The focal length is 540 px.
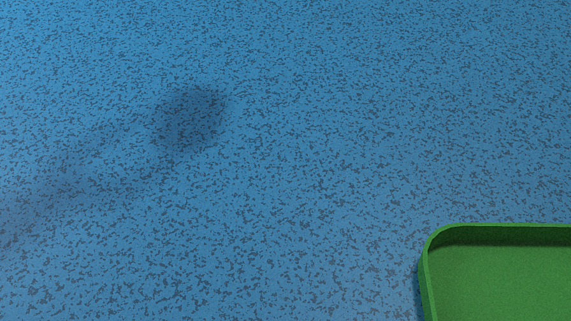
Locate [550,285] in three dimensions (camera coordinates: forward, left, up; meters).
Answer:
(0.581, -0.285, -0.135)

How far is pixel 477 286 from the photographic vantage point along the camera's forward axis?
58.2 cm

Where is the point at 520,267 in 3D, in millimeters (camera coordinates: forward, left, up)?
(596, -260, -118)

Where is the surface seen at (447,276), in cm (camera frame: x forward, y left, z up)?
(59.0, -17.6, -12.7)

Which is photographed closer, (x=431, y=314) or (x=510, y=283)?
(x=431, y=314)

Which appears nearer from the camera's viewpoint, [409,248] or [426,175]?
[409,248]

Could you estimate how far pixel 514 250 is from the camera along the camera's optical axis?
2.004 ft

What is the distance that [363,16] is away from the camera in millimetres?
931

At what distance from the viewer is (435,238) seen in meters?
0.60

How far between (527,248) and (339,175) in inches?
9.22

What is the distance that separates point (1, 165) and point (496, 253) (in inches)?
24.62

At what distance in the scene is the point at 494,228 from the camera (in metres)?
0.60

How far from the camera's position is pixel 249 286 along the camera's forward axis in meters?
0.59

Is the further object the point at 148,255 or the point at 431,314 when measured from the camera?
the point at 148,255

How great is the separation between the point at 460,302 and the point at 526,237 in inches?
4.66

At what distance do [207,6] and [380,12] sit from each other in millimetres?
303

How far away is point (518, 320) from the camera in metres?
0.56

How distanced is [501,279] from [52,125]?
2.011 ft

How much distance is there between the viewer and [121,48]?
875 millimetres

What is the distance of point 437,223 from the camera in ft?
2.10

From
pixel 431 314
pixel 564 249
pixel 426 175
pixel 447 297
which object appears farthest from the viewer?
pixel 426 175

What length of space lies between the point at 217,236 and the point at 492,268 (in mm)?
311

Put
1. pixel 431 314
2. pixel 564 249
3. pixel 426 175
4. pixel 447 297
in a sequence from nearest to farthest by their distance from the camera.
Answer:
pixel 431 314 → pixel 447 297 → pixel 564 249 → pixel 426 175
